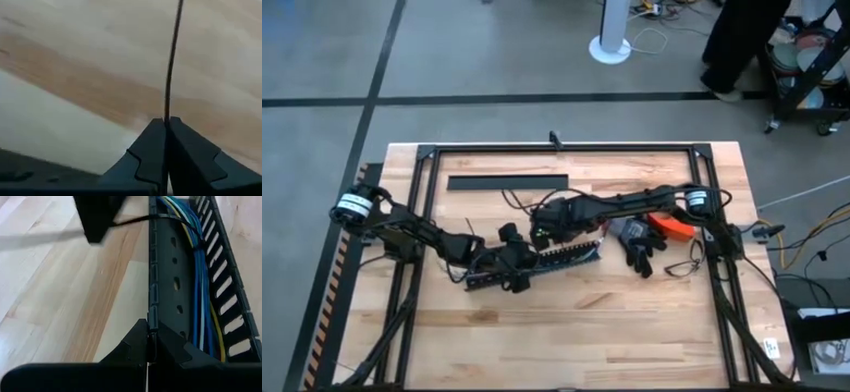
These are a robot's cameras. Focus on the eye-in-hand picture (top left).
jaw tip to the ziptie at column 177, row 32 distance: 5.5 centimetres
